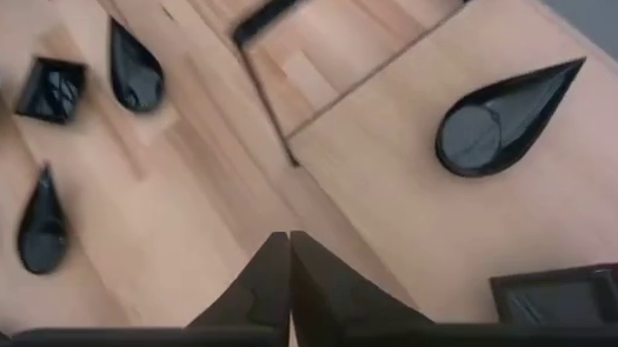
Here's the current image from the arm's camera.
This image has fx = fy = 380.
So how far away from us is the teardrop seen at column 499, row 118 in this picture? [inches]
about 9 inches
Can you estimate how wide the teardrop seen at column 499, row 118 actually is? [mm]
about 45 millimeters
